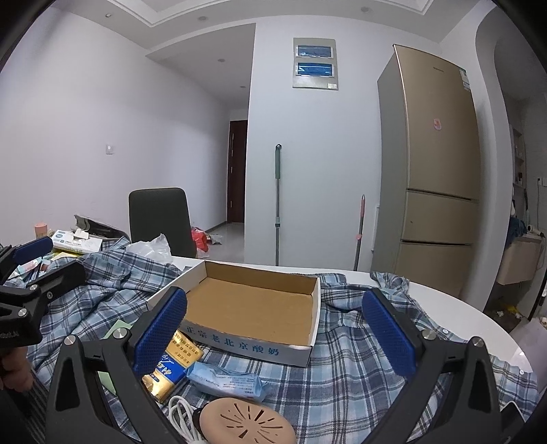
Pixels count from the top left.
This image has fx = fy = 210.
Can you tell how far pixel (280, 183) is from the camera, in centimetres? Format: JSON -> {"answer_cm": 143.3}
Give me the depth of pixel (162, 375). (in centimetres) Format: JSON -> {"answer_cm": 15.3}
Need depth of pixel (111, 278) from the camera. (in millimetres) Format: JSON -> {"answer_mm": 335}
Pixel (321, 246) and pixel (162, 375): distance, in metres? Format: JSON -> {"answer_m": 1.388}
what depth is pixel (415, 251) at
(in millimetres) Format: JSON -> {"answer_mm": 874}
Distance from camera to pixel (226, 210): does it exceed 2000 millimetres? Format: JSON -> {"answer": true}
